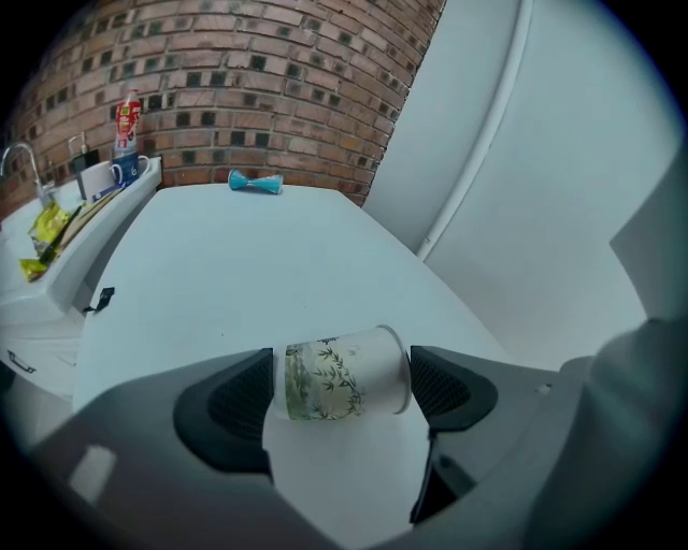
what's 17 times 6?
102
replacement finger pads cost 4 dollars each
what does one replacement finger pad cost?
One pad costs 4 dollars.
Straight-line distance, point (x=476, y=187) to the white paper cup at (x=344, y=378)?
approx 0.594 m
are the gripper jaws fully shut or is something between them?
Partly open, holding something
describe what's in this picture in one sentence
A gripper holds a white cup with a leafy print on its side over a white table, with a sink on the left and a brick wall behind.
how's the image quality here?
Slightly soft, with fisheye distortion and dark corners
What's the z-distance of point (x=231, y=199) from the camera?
Close to 0.317 m.
